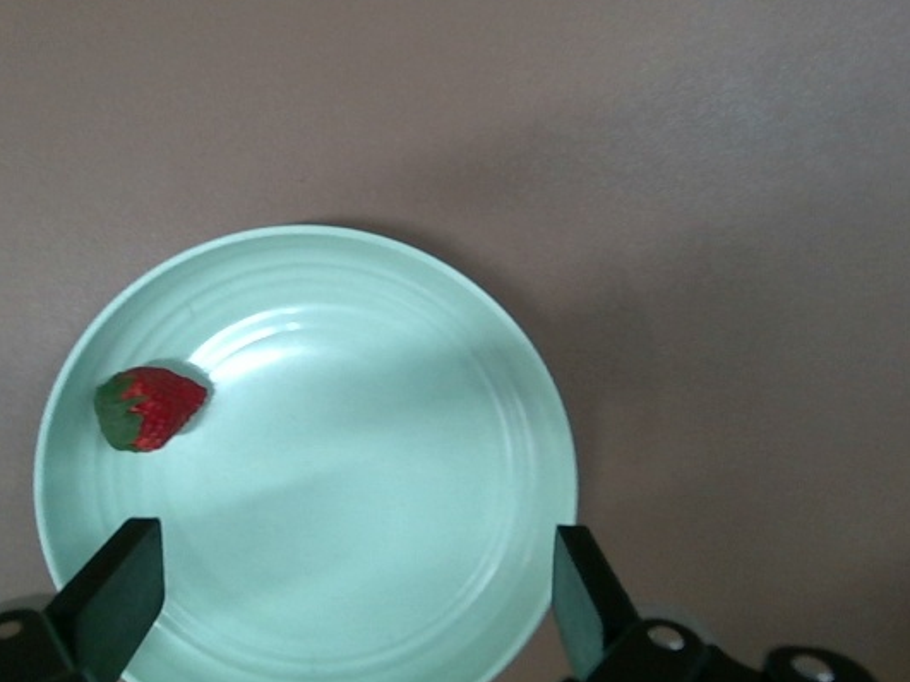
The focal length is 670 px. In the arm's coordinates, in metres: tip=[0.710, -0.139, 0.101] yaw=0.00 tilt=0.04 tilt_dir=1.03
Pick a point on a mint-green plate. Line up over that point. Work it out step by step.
Mint-green plate: pixel (362, 406)
Going straight down, the gripper lands at: (370, 454)
Gap right in the picture ≈ -0.003 m
Gap up in the picture ≈ 0.019 m
Picture right, in the arm's axes = (cos(yaw), sin(yaw)) = (cos(0.00), sin(0.00)) = (1.000, 0.000)
Picture up, in the arm's axes = (-sin(yaw), cos(yaw)) = (0.000, 1.000)
Move = gap right × picture right + gap up × picture up = -0.003 × (1.000, 0.000) + 0.019 × (0.000, 1.000) = (-0.003, 0.019) m
Goal = tip + move = (0.710, -0.139) + (-0.003, 0.019) = (0.707, -0.120) m
Length of the move = √((-0.003)² + 0.019²) = 0.019 m
Lined up to begin with (within 0.02 m)? 0.019 < 0.02, so yes
